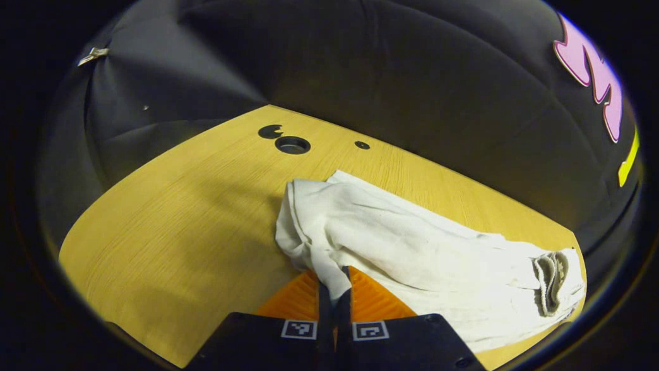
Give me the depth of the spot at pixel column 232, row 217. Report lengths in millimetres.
175 mm
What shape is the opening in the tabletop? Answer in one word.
Round
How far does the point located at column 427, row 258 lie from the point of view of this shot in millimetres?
165 mm
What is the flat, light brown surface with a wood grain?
It is a wooden tabletop.
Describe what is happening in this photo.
A gripper with orange fingers is holding one end of a crumpled white cloth item, which lies across a light wooden tabletop. Dark fabric surrounds the far side of the table, with a pink shape and a yellow strip at the right.
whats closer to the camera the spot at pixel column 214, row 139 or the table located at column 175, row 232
the table located at column 175, row 232
